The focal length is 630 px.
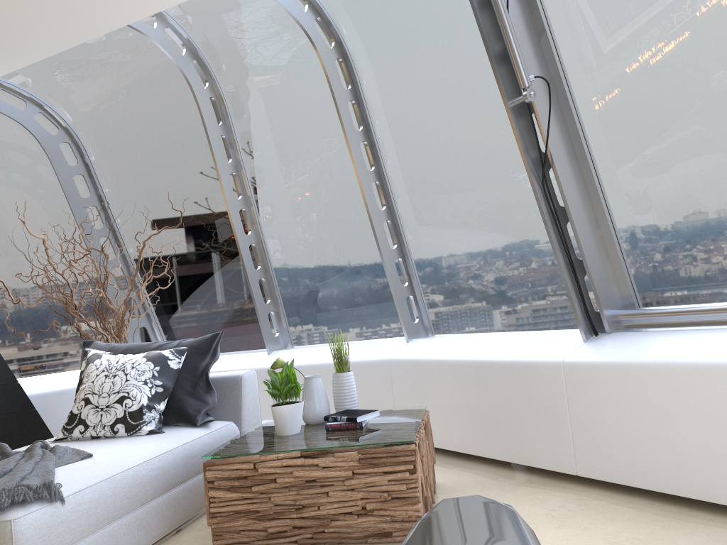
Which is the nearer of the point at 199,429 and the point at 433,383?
the point at 199,429

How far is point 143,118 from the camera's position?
17.4 feet

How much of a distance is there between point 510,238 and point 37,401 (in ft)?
12.4

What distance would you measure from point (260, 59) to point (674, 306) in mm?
3313

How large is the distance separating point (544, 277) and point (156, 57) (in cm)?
336

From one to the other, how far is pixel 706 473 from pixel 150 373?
2.81m

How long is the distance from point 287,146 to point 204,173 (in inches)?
33.0

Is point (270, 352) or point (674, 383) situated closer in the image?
point (674, 383)

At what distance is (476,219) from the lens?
13.3 feet

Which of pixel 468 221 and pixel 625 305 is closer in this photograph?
pixel 625 305

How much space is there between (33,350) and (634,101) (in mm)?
4837

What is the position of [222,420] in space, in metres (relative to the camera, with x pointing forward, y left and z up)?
(3.90, 0.87, -0.92)

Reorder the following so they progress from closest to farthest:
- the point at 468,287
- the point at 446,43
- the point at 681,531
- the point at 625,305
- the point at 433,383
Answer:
the point at 681,531 < the point at 625,305 < the point at 446,43 < the point at 433,383 < the point at 468,287

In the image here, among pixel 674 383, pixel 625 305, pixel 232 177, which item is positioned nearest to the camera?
pixel 674 383

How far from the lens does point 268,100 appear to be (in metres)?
4.85

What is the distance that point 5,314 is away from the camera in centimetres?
511

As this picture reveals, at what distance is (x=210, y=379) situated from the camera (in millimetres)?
4011

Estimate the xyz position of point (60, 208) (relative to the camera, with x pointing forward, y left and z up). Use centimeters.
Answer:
(552, 266, 56)

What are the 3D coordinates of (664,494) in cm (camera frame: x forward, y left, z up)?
(289, -138, -102)

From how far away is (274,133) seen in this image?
4.91 meters

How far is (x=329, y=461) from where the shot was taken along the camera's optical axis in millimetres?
2708

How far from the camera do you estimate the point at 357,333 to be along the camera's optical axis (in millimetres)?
5152

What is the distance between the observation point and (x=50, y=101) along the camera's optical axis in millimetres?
5429
